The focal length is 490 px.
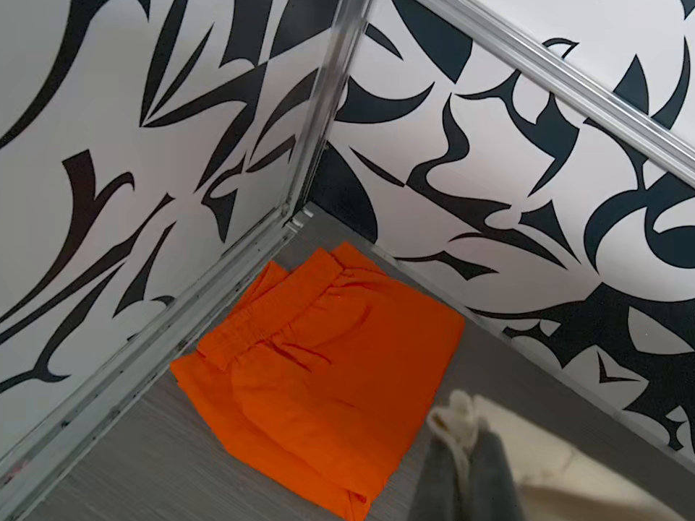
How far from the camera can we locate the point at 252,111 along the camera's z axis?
595mm

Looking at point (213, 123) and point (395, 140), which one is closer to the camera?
point (213, 123)

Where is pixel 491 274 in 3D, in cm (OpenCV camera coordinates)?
(24.2, 2.2, 78.5)

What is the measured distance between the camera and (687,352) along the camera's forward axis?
67.9 centimetres

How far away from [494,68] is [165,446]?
0.557 metres

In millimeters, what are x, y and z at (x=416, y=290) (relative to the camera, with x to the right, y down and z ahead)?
(122, 44, 820)

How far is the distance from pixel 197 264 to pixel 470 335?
0.417 meters

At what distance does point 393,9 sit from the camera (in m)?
0.612

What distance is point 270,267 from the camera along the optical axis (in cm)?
70.7

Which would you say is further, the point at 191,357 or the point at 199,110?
the point at 191,357

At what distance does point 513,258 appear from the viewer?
746mm

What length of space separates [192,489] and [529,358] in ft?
1.772

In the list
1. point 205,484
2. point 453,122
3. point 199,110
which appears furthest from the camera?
point 453,122

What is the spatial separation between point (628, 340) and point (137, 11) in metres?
0.750

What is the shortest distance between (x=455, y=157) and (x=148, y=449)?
49.2cm

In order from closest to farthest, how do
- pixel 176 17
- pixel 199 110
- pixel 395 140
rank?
pixel 176 17 → pixel 199 110 → pixel 395 140

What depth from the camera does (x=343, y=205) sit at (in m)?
0.860

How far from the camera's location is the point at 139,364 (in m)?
0.643

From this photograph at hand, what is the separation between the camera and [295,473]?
1.946ft

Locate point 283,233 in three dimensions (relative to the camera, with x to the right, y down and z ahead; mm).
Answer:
(-94, -46, 820)

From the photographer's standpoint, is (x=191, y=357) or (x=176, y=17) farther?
(x=191, y=357)

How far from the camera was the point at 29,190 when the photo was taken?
15.38 inches

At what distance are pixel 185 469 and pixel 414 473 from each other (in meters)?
0.259
